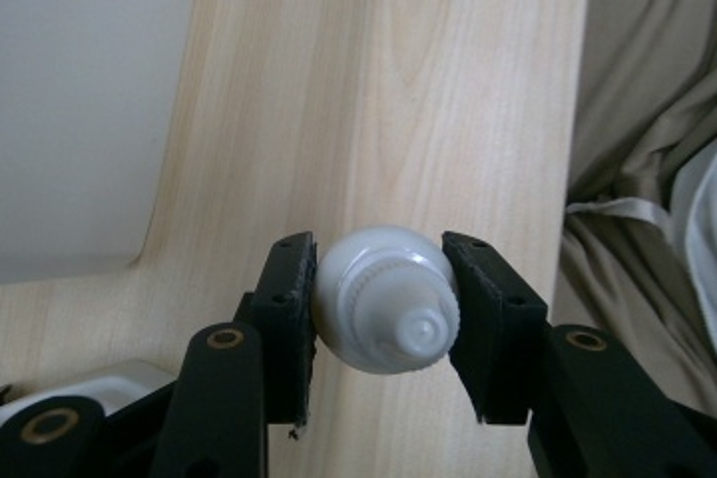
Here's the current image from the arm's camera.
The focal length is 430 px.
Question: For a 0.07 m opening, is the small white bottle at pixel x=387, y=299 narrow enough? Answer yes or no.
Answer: yes

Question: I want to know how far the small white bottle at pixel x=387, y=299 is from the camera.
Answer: 79 mm

